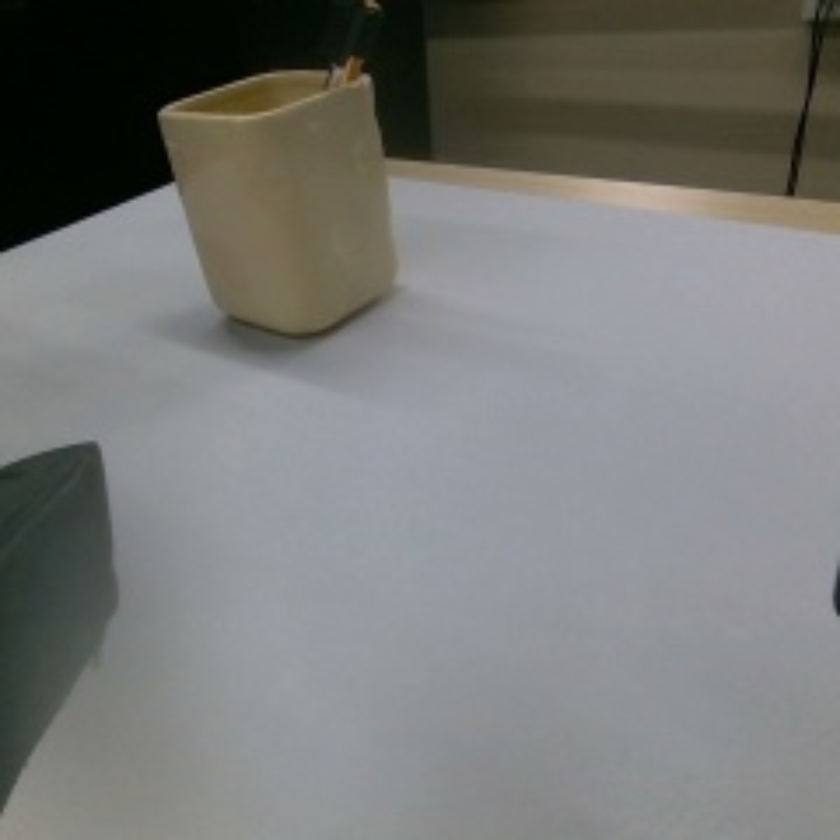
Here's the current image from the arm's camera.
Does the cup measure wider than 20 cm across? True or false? false
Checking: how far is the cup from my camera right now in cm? 32.2
